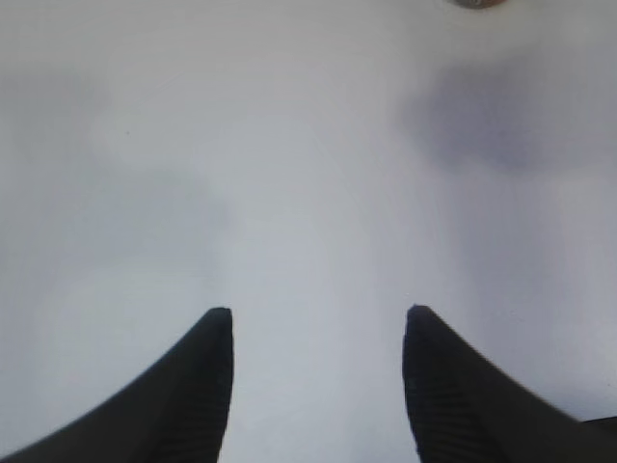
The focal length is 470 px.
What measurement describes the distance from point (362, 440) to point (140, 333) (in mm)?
174

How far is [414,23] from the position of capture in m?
0.335

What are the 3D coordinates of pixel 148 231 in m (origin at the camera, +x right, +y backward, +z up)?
(-0.118, -0.351, -0.012)

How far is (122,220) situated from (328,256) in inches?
6.11

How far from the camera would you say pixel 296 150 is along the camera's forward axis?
34.0 centimetres

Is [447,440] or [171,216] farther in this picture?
[171,216]

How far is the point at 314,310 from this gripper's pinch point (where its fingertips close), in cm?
21.4

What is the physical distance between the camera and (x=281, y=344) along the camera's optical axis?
0.334 m

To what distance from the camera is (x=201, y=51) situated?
1.161ft

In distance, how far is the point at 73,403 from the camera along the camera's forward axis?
0.349 meters

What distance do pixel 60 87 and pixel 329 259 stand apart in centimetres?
24.5

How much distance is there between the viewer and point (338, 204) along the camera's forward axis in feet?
1.097

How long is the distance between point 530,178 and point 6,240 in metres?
0.384

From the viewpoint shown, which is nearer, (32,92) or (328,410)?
(328,410)

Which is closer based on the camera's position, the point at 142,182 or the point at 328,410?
the point at 328,410

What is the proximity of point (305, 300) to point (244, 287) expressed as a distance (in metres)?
0.045

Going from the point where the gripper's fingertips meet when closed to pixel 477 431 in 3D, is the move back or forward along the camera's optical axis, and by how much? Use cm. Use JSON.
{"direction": "back", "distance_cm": 4.9}

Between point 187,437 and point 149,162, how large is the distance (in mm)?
298

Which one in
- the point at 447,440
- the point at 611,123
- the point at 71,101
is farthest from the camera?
the point at 71,101

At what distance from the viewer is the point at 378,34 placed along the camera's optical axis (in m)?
0.338

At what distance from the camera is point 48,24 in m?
0.371

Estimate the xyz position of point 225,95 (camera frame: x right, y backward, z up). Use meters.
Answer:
(-0.062, -0.350, 0.088)

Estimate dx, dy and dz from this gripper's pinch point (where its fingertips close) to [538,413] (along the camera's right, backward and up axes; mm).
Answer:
(33, 47, 1)

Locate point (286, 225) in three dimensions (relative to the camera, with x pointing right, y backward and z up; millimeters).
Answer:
(-16, -338, -7)

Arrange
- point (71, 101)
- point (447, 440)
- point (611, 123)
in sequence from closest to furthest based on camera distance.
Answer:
1. point (447, 440)
2. point (611, 123)
3. point (71, 101)

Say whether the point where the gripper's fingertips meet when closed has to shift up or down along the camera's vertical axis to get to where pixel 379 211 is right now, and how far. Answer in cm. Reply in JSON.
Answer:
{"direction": "up", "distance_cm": 3.4}

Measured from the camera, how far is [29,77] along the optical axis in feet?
1.216
